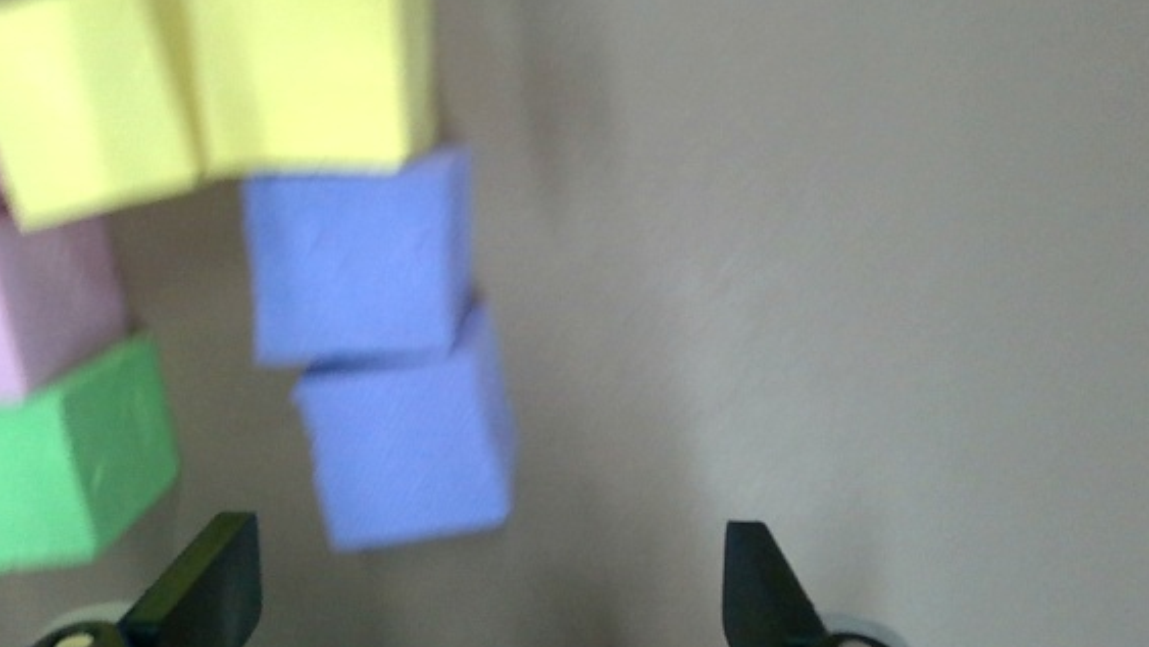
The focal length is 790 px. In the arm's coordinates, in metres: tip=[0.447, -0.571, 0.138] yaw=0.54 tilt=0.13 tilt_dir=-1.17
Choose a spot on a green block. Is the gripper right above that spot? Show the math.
Green block: pixel (31, 464)
Where the gripper would land: (523, 342)
Gap right in the picture: about -0.159 m
Gap up in the picture: about -0.021 m
Picture right, in the arm's axes = (cos(yaw), sin(yaw)) = (cos(0.54), sin(0.54)) = (0.858, 0.514)
Picture up, in the arm's axes = (-sin(yaw), cos(yaw)) = (-0.514, 0.858)
Move = gap right * picture right + gap up * picture up = -0.159 * (0.858, 0.514) + (-0.021) * (-0.514, 0.858) = (-0.126, -0.100) m
Goal = tip + move = (0.447, -0.571) + (-0.126, -0.100) = (0.321, -0.671) m
Length of the move = sqrt((-0.126)^2 + (-0.100)^2) = 0.161 m
Lined up (within 0.02 m)? 0.161 >= 0.02, so no
